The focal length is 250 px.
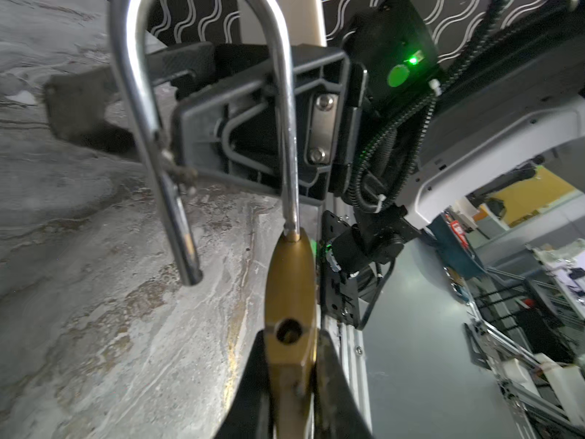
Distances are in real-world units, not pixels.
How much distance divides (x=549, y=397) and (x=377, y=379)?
676mm

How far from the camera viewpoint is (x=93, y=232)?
0.766 feet

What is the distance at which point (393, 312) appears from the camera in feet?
1.491

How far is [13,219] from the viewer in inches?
8.02

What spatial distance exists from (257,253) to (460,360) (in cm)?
47.7

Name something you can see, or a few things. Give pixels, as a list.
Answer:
- shackle [134,99]

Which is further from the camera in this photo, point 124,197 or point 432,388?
point 432,388

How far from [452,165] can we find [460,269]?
592 millimetres

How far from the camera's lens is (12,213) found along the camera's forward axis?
205 mm

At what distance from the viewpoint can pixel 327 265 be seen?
0.394 metres

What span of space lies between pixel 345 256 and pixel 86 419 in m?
0.314

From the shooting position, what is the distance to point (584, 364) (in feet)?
2.224

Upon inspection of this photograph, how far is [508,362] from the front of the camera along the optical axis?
0.617 metres

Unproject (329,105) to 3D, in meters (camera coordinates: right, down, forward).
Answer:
(0.016, -0.046, 0.102)

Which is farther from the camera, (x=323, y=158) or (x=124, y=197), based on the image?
(x=124, y=197)

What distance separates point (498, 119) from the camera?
0.744 ft

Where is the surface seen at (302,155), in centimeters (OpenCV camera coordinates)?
(0.4, -2.7, 11.0)

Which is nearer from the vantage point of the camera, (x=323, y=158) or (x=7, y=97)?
(x=323, y=158)
